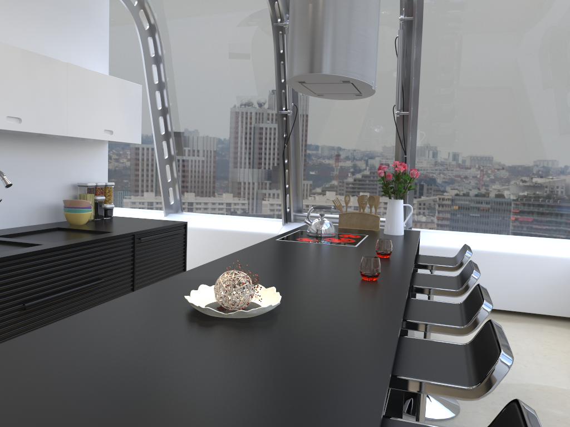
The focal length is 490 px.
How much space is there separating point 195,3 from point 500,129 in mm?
3409

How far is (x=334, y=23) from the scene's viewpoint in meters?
3.00

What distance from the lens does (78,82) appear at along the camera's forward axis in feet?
11.7

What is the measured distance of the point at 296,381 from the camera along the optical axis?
116cm

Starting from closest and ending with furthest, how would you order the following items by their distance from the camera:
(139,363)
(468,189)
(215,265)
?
(139,363) → (215,265) → (468,189)

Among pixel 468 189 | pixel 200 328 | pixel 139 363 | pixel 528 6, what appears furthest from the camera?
pixel 468 189

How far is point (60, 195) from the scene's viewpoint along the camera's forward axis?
3963 millimetres

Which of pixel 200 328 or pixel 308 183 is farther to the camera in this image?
pixel 308 183

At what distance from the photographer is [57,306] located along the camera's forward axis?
287 centimetres

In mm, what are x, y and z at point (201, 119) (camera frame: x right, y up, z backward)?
(-983, 1114, -5830)

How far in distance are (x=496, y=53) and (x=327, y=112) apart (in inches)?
68.9

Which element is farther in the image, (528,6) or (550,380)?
(528,6)

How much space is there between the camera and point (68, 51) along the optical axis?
394 centimetres

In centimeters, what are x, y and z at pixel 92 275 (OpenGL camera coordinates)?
(-123, -40, -316)

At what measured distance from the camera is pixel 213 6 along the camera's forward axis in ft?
17.0

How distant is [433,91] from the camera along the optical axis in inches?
196

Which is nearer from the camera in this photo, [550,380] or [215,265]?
[215,265]

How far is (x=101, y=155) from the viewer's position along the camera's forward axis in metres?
4.41

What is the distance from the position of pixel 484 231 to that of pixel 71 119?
4.19 m

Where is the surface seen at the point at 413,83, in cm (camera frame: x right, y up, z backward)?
(130, 131, -497)

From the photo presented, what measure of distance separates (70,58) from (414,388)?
12.2 feet

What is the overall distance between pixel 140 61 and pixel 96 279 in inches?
136

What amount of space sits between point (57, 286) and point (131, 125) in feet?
5.96
